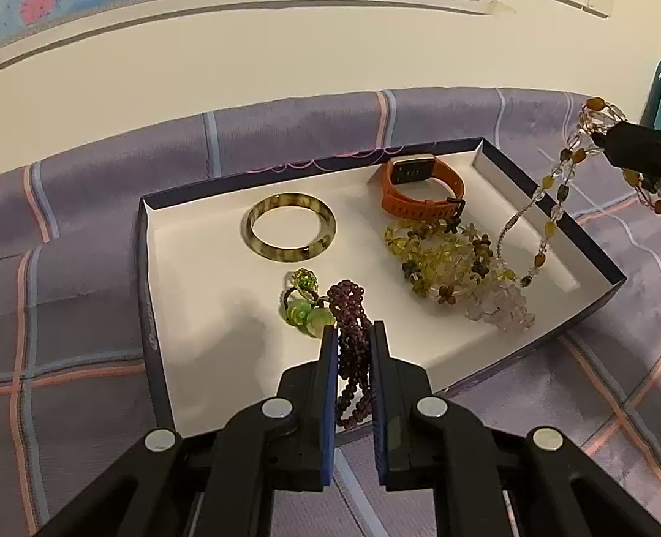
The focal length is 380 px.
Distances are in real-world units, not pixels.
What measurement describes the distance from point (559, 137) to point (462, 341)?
17.56 inches

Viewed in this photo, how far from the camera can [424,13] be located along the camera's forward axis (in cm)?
29.9

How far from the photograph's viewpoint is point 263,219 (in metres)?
0.26

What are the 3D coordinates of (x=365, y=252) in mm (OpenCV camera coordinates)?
(23, -11, 251)

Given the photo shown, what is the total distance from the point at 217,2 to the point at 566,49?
47.0cm

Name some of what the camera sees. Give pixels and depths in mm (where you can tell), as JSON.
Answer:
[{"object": "purple bead bracelet", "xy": [349, 310]}, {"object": "bangle", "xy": [291, 228]}, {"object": "white-lined tray", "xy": [202, 274], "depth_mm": 231}, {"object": "orange watch", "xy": [419, 188], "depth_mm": 300}, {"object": "purple plaid cloth", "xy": [43, 310], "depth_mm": 198}, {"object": "amber bead necklace", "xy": [545, 212]}]

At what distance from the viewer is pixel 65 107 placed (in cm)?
23.2

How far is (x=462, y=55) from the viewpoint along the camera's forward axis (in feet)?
1.15

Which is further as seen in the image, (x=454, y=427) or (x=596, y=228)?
(x=596, y=228)

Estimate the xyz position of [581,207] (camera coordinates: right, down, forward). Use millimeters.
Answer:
(247, -56, 307)

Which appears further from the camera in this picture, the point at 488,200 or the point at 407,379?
the point at 488,200

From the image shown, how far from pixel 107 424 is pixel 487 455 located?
0.604 ft

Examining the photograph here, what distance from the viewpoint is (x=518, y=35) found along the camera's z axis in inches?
13.86

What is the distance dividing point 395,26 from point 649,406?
385 millimetres

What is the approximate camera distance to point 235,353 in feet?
0.65

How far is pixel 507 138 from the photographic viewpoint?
0.42m

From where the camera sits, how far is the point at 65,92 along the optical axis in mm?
224

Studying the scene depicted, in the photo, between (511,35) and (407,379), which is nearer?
(407,379)
